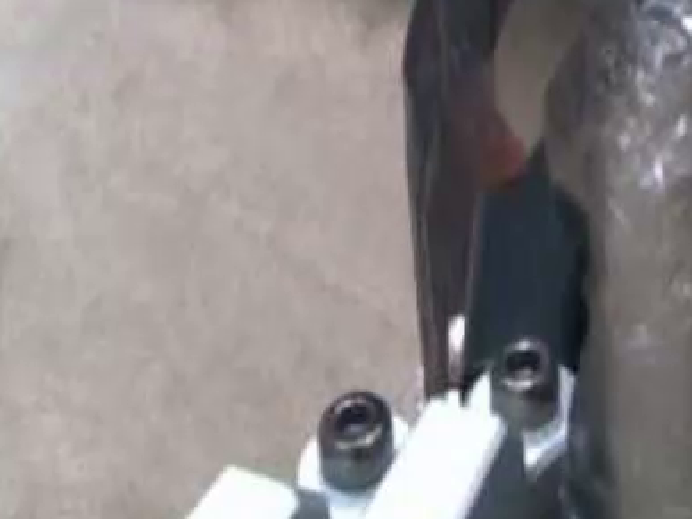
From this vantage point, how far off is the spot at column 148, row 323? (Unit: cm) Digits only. 73.2
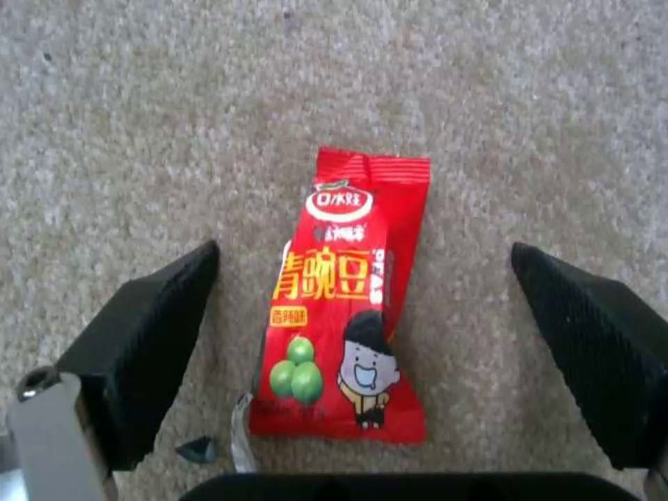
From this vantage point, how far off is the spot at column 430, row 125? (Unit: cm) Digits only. 13.0
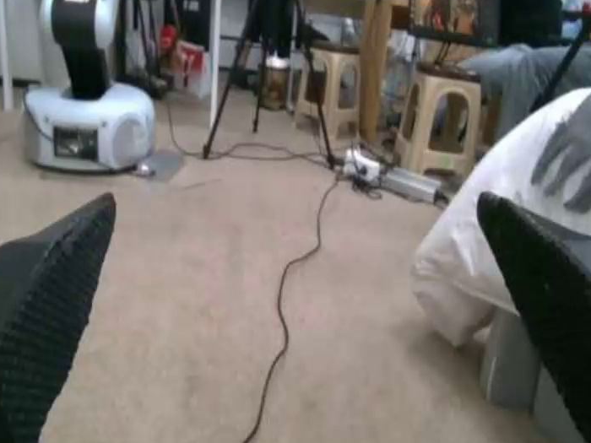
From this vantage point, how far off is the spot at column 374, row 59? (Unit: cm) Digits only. 276.6
